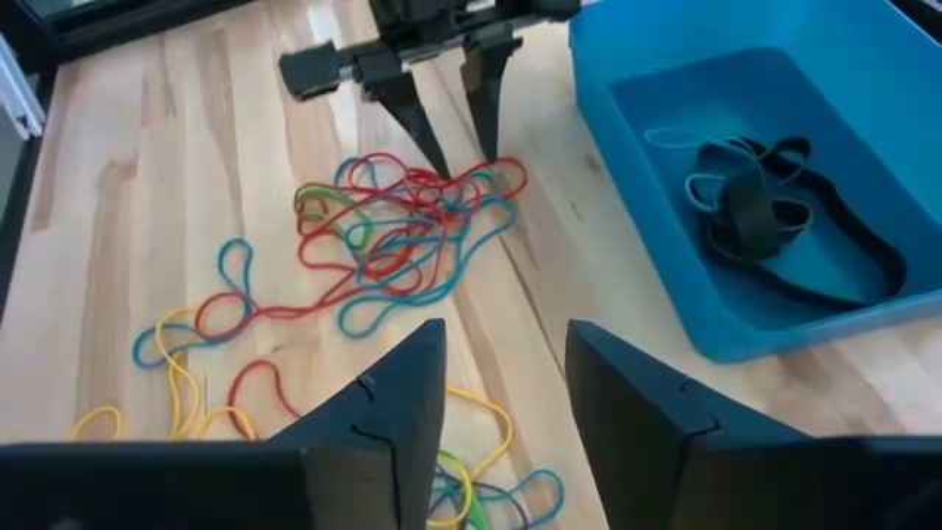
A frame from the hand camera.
The forward offset of the teal bin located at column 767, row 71 from the gripper's fingertips along the gripper's axis is 30.1 cm.
The horizontal offset in the image from the tool tip to the teal bin is 22.0 cm right.
In the wrist camera image, pointing straight at the teal bin requires the gripper to move up.
